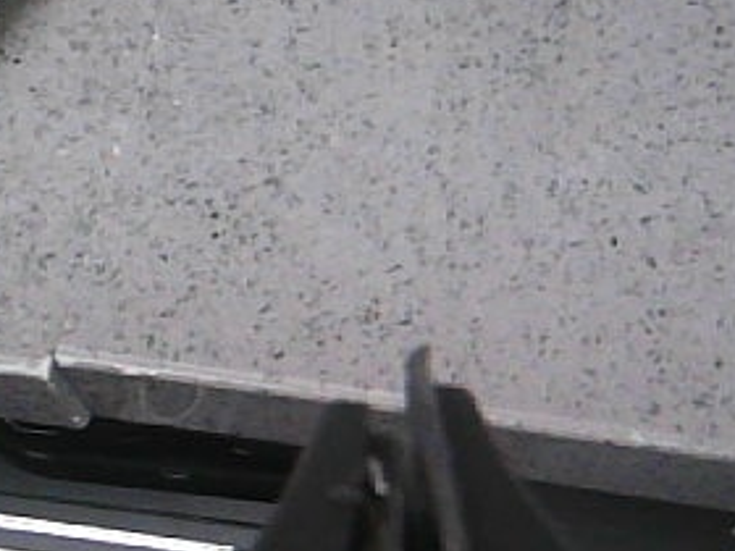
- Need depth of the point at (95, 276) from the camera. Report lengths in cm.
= 31.5
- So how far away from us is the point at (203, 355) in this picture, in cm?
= 30.5
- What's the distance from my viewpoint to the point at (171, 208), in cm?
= 32.2
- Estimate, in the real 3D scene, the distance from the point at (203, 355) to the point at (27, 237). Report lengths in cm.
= 5.6
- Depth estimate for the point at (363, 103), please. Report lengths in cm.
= 33.2
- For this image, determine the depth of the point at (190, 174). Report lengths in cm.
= 32.5
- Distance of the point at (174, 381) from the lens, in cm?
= 30.4
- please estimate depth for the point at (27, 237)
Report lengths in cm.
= 32.0
